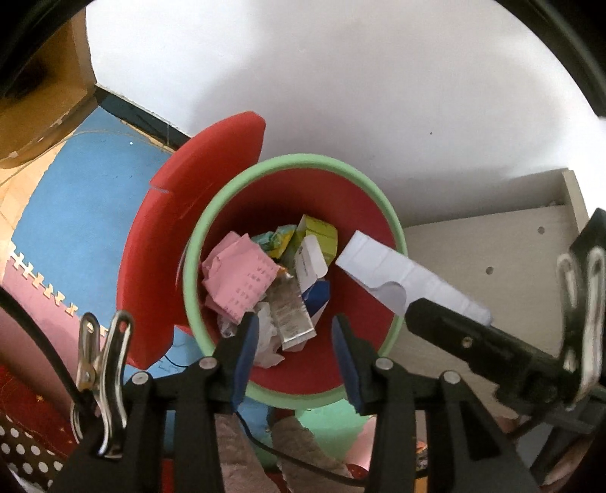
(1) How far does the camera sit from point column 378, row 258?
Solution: 5.8 in
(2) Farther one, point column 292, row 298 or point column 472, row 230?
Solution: point column 472, row 230
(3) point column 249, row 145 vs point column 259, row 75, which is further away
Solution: point column 259, row 75
